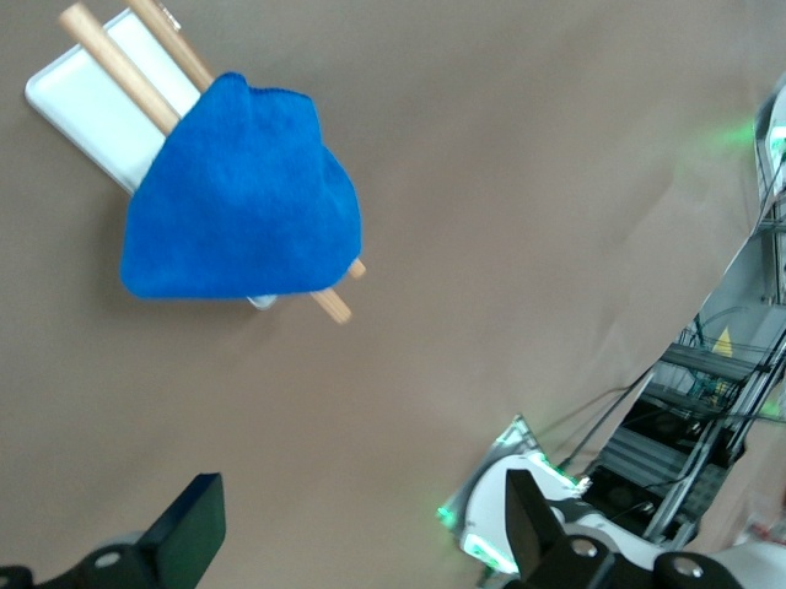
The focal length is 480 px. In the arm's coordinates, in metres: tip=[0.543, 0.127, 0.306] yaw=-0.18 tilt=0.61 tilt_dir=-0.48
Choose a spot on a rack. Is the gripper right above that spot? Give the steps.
Rack: pixel (87, 98)
Going straight down, the gripper lands at: (187, 299)
Error right in the picture ≈ -0.050 m
Error up in the picture ≈ 0.162 m
Picture right, in the arm's axes = (cos(yaw), sin(yaw)) = (cos(-0.18), sin(-0.18)) = (0.984, -0.179)
Picture up, in the arm's axes = (-sin(yaw), cos(yaw)) = (0.179, 0.984)
Move = error right · picture right + error up · picture up = -0.050 · (0.984, -0.179) + 0.162 · (0.179, 0.984) = (-0.020, 0.168) m
New position = tip + move = (0.543, 0.127) + (-0.020, 0.168) = (0.523, 0.295) m
Length of the move = √((-0.020)² + 0.168²) = 0.169 m
Lined up (within 0.02 m)? 0.169 ≥ 0.02, so no
